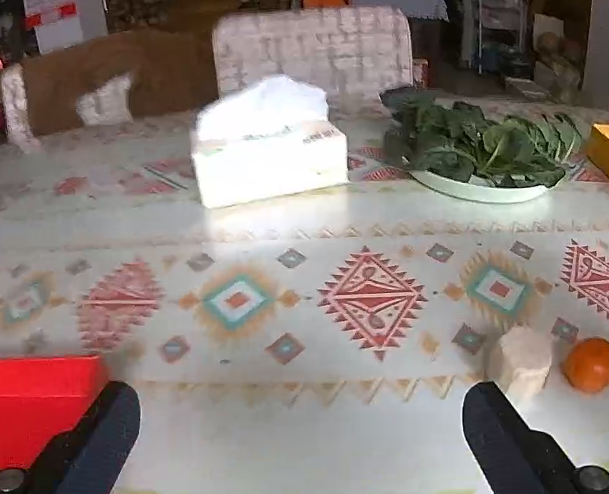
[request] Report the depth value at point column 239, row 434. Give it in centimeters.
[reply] approximately 21.2 cm
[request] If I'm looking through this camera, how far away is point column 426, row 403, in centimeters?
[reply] approximately 21.9 cm
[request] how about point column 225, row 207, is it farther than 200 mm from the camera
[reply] yes
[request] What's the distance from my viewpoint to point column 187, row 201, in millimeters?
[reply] approximately 415 mm
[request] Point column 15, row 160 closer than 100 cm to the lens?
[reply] yes
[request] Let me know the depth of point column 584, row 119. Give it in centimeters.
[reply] approximately 59.1 cm
